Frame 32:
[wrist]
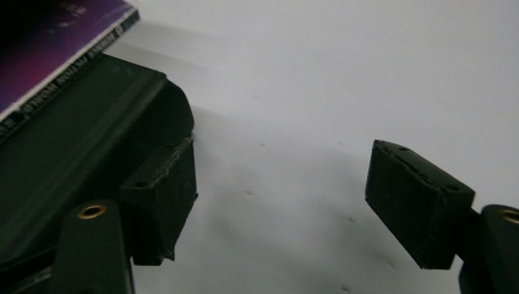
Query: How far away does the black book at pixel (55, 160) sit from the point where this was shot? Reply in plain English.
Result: I'd say 87 millimeters.
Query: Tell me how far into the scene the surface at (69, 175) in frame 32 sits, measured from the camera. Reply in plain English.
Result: Around 85 millimeters.
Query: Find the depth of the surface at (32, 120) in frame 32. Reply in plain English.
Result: Looks like 95 millimeters.
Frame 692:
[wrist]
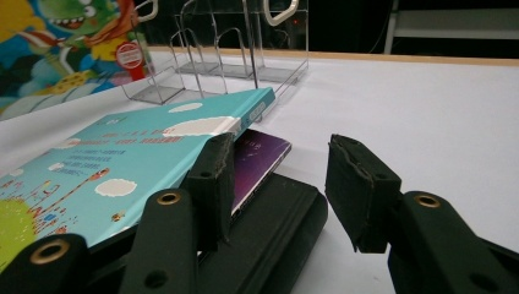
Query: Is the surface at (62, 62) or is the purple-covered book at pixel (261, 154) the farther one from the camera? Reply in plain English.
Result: The more distant is the surface at (62, 62).
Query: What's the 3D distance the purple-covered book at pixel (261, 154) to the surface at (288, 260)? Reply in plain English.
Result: Approximately 74 millimeters.
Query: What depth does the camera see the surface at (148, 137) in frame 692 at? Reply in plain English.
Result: 199 millimeters.
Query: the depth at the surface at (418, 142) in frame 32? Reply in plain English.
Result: Looks like 136 millimeters.
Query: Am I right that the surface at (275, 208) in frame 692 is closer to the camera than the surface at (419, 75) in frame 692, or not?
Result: Yes
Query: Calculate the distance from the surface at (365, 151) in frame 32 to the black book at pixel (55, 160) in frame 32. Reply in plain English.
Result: It comes to 129 millimeters.
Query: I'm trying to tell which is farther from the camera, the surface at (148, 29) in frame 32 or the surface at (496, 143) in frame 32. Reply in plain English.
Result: The more distant is the surface at (148, 29) in frame 32.
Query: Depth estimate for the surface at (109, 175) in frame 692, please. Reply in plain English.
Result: Roughly 165 millimeters from the viewpoint.
